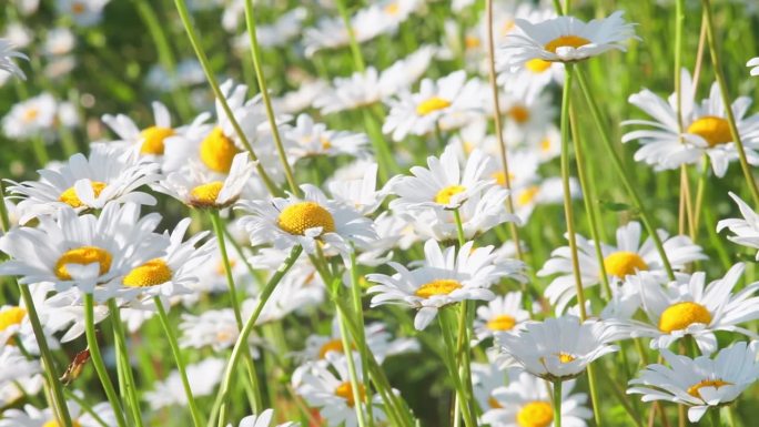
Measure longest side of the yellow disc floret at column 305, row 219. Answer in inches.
0.6 inches
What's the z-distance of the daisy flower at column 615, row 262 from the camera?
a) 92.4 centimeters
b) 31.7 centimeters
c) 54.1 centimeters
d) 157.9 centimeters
c) 54.1 centimeters
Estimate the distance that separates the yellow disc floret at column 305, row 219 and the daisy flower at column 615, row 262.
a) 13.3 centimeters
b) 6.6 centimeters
a) 13.3 centimeters
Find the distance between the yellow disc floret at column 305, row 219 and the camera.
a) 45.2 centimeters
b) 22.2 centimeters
a) 45.2 centimeters
